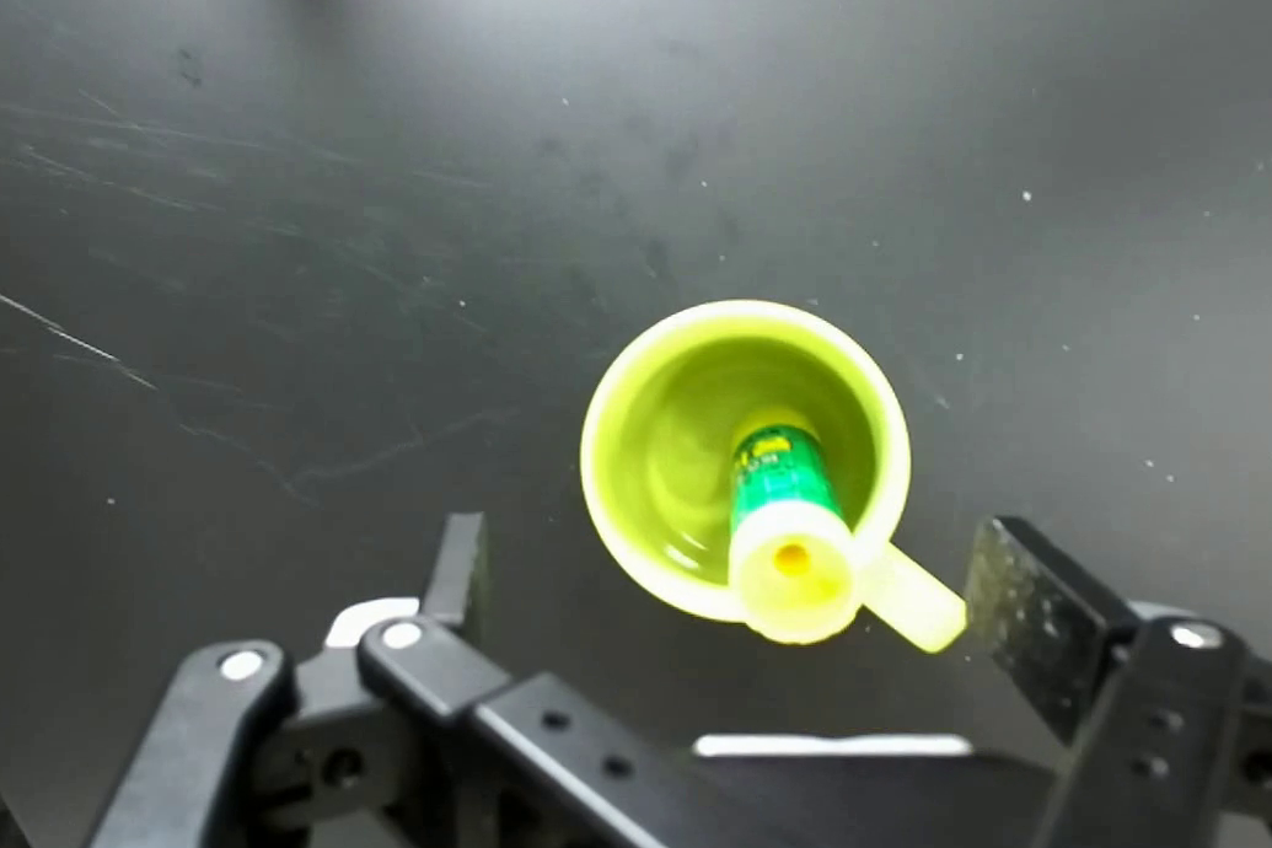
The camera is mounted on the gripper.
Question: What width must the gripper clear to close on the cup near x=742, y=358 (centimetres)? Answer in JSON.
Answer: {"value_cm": 8.4}

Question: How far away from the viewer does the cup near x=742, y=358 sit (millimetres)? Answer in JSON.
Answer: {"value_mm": 287}

